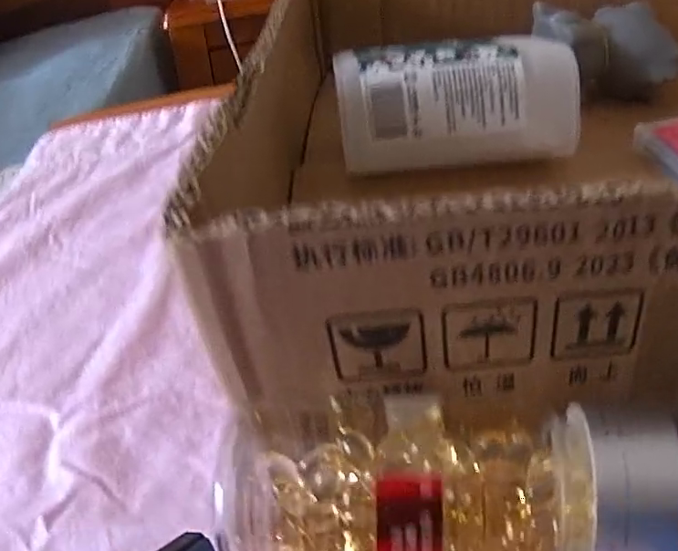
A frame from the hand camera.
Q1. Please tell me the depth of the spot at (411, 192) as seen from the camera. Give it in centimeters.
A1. roughly 23.6 cm

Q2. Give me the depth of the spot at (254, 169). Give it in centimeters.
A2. roughly 19.4 cm

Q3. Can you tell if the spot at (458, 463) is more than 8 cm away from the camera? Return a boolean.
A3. true

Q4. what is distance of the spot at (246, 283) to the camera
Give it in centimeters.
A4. roughly 13.3 cm

